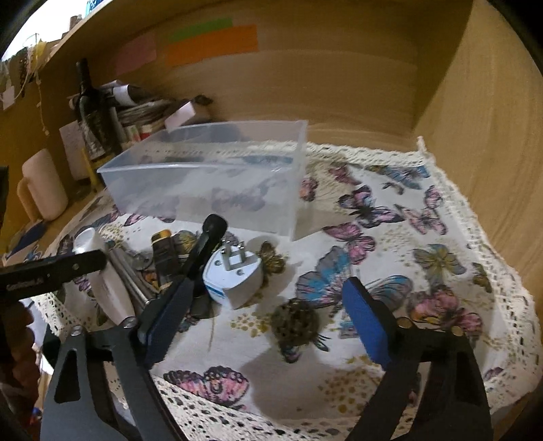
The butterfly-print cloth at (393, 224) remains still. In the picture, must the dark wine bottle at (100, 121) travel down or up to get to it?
down
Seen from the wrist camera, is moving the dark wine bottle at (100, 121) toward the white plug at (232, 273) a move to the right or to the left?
right
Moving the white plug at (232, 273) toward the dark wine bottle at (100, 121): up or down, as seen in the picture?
up
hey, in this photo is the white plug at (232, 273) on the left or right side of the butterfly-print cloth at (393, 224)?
left
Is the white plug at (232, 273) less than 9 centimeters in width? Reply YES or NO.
YES
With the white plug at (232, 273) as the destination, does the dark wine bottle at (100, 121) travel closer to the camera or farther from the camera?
closer
